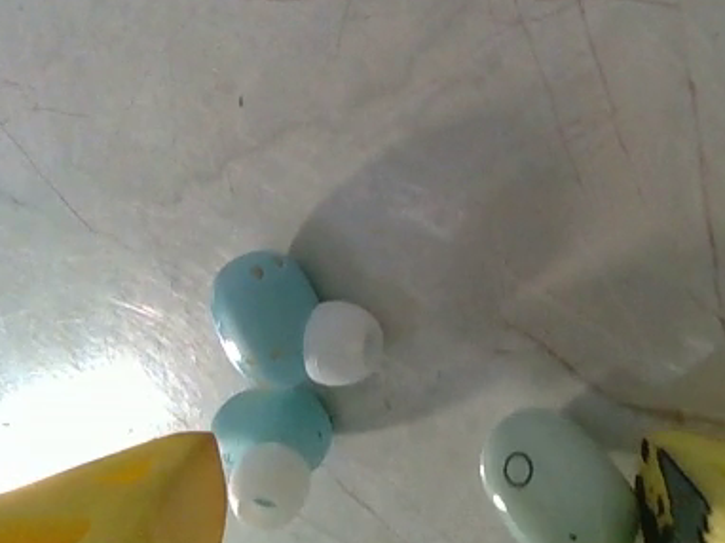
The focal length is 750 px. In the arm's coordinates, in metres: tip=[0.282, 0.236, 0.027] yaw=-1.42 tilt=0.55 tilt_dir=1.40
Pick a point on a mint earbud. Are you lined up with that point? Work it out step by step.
Mint earbud: at (562, 494)
Where the gripper would land: (487, 404)
Error right in the picture ≈ 0.016 m
Error up in the picture ≈ 0.000 m
Picture right, in the arm's axes = (cos(yaw), sin(yaw)) = (cos(-1.42), sin(-1.42)) = (0.150, -0.989)
Picture up, in the arm's axes = (-sin(yaw), cos(yaw)) = (0.989, 0.150)
Move = error right × picture right + error up × picture up = 0.016 × (0.150, -0.989) + 0.000 × (0.989, 0.150) = (0.002, -0.016) m
Goal = tip + move = (0.282, 0.236) + (0.002, -0.016) = (0.284, 0.220) m
Distance to move = √(0.002² + (-0.016)²) = 0.016 m
Lined up (within 0.02 m)? 0.016 < 0.02, so yes
